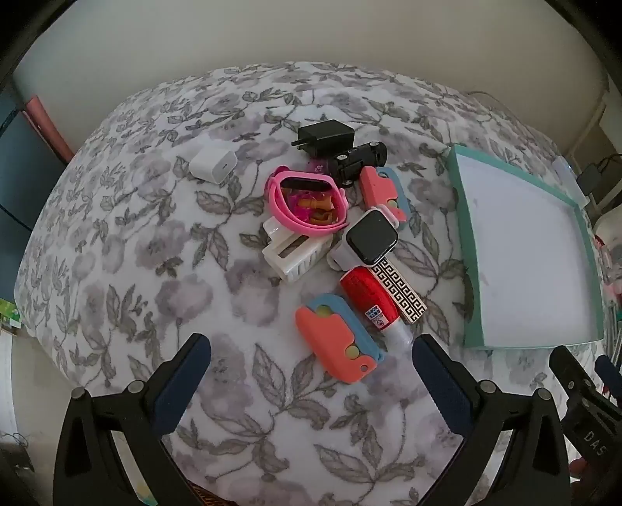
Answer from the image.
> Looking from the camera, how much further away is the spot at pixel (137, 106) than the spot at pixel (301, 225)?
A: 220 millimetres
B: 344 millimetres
A
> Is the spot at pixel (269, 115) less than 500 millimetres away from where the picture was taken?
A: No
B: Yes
B
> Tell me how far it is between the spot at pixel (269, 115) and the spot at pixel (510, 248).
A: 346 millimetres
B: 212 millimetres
A
